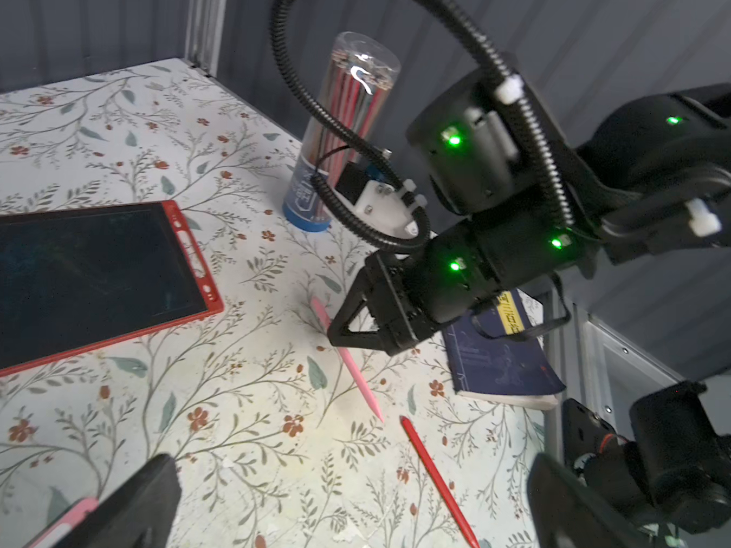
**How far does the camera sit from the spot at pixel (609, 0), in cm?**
41.8cm

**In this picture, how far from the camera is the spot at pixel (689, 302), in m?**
0.561m

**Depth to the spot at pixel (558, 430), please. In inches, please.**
17.2in

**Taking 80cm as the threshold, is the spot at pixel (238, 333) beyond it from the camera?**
no

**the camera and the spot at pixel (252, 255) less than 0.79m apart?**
yes

